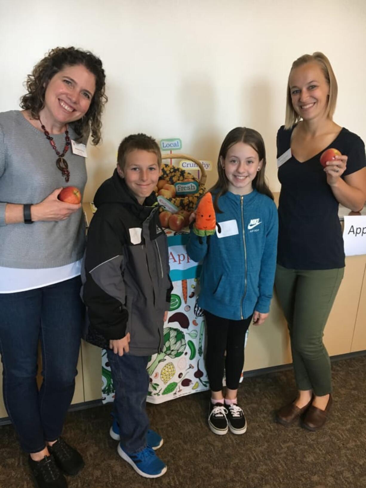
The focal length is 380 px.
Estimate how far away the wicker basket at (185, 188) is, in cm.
177.1
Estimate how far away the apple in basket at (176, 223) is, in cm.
157.8
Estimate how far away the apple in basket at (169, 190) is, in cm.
171.4
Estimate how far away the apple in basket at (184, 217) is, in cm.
162.5
